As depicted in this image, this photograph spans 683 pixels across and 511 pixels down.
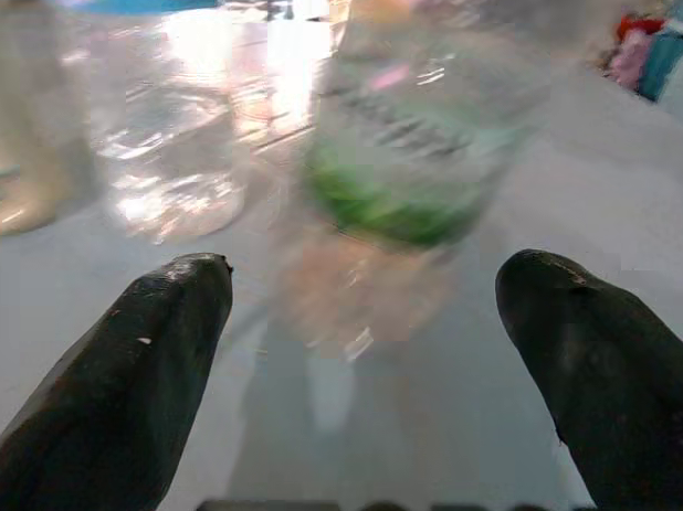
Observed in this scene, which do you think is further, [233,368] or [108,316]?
[233,368]

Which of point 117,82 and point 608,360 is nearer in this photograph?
point 608,360

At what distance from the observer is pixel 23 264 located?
180 millimetres

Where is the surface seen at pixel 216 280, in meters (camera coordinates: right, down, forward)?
(-0.026, 0.005, 0.094)

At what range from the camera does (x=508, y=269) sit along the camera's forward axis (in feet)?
0.33

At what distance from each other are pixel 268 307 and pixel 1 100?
0.13 m

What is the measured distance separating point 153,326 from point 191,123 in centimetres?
12.5

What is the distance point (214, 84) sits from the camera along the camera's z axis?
0.17 metres

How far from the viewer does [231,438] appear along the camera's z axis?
0.13 m

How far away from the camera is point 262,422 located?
13.6cm

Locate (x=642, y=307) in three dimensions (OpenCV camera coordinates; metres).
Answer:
(0.049, 0.008, 0.073)

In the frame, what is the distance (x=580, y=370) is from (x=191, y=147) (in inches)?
6.13

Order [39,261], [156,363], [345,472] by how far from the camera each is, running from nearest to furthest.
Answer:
1. [156,363]
2. [345,472]
3. [39,261]

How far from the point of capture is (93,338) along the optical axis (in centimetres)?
6.4

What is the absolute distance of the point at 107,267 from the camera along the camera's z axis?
182 mm

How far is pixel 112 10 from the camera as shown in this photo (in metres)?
0.14

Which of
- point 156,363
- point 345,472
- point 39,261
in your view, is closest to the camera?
point 156,363

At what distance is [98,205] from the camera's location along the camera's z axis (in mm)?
215

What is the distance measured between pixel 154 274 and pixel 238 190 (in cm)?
13.0

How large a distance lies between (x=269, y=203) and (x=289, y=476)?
5.07 inches

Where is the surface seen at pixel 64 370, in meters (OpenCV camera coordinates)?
(-0.037, 0.015, 0.060)

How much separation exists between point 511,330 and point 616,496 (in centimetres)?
3.7

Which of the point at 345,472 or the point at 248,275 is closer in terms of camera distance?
the point at 345,472
